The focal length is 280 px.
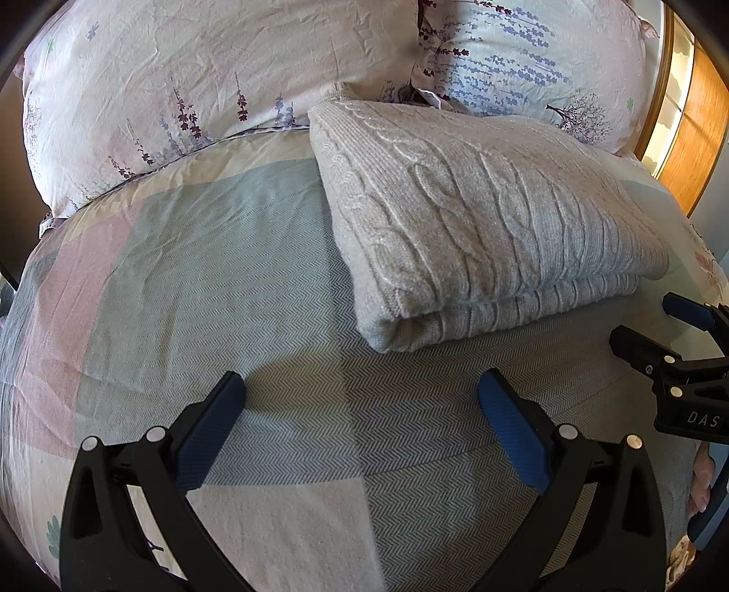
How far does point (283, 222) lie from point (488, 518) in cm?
18.3

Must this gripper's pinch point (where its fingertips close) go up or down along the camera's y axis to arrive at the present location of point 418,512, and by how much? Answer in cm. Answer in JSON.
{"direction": "down", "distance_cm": 4.2}

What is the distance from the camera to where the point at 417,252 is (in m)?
0.087

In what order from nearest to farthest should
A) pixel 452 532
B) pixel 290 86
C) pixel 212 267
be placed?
pixel 452 532
pixel 212 267
pixel 290 86

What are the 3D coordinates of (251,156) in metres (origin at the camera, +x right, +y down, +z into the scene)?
(-0.102, -0.130, 0.216)

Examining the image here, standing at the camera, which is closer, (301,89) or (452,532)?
(452,532)

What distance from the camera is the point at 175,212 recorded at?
6.87 inches

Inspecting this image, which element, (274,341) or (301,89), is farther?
(301,89)

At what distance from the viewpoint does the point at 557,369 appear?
0.108m

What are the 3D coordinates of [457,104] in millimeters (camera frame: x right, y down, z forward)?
(118, -246, 276)

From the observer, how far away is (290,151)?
0.218 meters

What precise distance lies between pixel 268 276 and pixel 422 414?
9.8cm

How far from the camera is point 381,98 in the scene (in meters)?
0.247

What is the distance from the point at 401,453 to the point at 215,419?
0.067m

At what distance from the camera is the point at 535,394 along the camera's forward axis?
0.336 feet

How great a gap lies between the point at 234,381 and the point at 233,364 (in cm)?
1.7

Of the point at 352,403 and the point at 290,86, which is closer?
the point at 352,403

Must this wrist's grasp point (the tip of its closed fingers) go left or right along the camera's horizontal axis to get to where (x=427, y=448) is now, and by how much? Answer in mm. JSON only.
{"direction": "right", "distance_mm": 24}

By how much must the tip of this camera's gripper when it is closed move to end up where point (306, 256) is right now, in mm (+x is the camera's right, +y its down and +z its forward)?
(-30, -58, 14)

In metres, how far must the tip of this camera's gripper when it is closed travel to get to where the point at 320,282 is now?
0.048

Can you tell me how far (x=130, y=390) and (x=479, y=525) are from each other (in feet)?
0.548

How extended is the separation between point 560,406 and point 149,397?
192 millimetres

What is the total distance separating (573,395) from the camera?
3.95 inches

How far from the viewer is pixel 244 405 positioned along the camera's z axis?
10.0 centimetres

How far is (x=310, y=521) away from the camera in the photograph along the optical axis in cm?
7.6

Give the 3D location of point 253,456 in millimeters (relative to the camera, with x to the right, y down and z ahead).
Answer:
(-43, 60, 89)

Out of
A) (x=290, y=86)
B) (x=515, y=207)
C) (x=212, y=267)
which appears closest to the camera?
(x=515, y=207)
